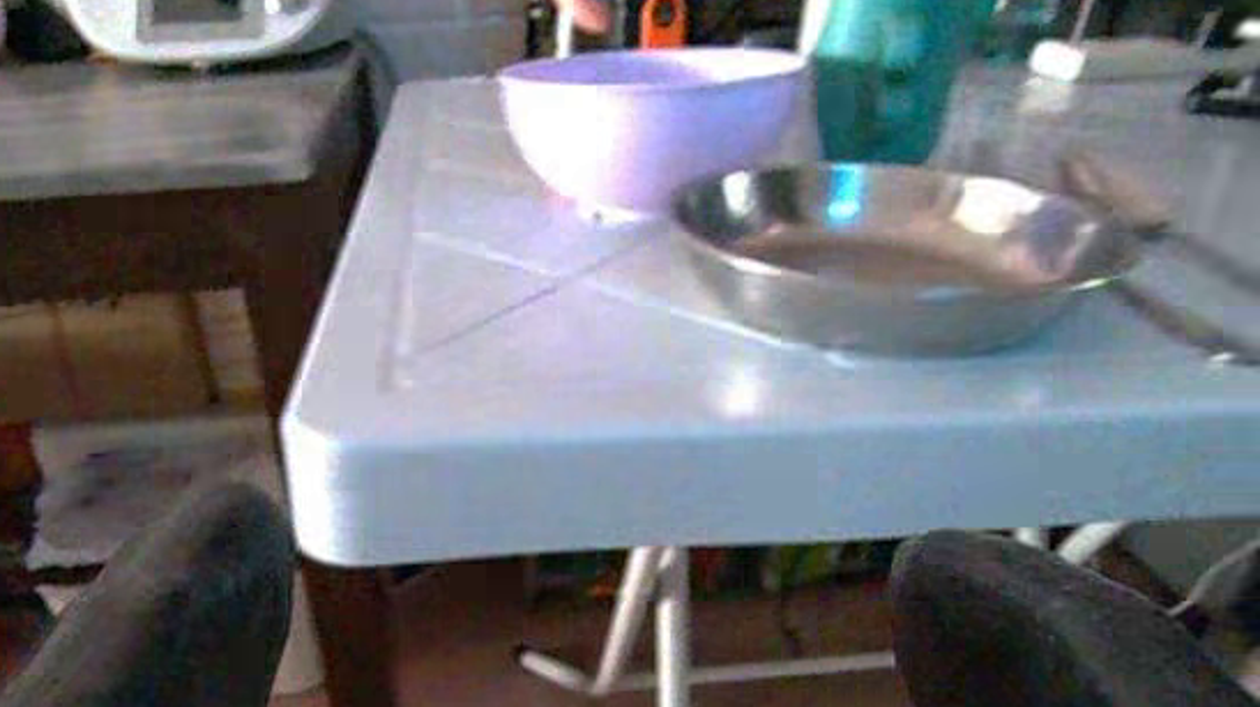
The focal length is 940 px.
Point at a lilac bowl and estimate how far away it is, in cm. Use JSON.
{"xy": [618, 132], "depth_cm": 39.6}
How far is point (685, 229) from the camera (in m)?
0.346
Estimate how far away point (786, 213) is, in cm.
38.5
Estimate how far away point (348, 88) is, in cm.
86.5
